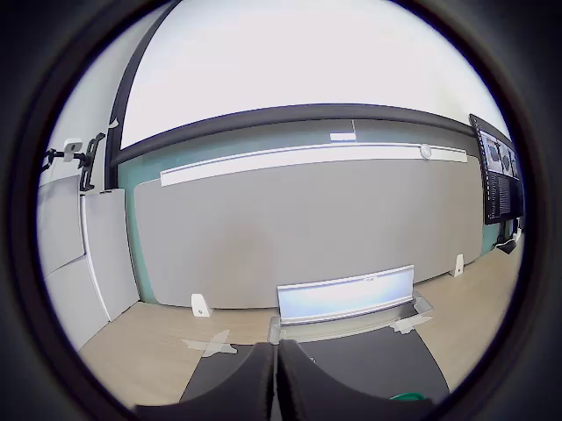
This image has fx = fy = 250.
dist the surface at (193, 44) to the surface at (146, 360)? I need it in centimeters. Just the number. 76.5
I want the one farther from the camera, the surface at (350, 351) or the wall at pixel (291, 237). wall at pixel (291, 237)
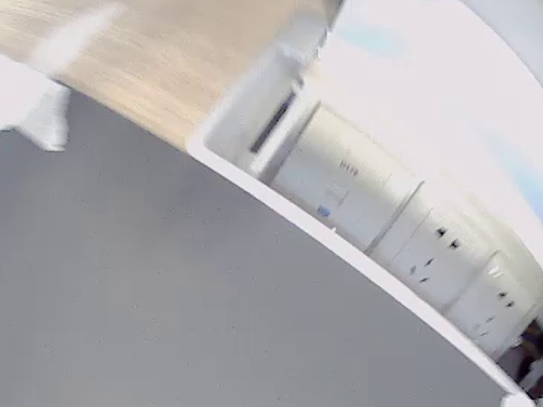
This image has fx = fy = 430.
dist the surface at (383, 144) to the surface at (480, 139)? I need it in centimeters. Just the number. 9.2
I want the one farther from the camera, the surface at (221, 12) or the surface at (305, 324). surface at (221, 12)
